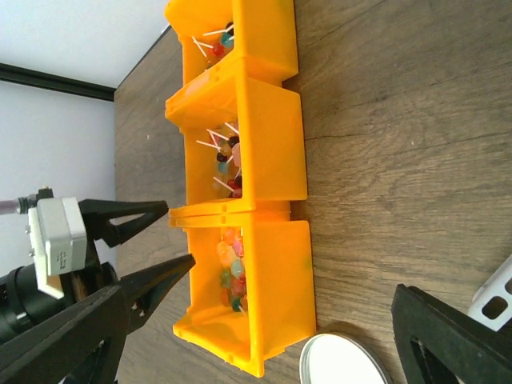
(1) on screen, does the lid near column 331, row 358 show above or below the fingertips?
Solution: The lid near column 331, row 358 appears below the fingertips in the camera image.
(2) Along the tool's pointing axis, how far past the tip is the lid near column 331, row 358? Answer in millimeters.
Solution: Looks like 109 mm.
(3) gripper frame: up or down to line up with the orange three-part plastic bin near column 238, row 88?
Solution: In the end effector's frame, pointing straight at the orange three-part plastic bin near column 238, row 88 requires the gripper to move up.
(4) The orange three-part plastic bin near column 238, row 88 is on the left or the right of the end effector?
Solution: It's left for the orange three-part plastic bin near column 238, row 88.
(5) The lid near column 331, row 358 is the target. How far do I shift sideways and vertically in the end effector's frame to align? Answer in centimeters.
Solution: To line the gripper up with the lid near column 331, row 358 in its own frame, it should move 6.3 cm right and 16.9 cm down.
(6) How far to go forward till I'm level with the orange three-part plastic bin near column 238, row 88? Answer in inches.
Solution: Looks like 7.5 in.
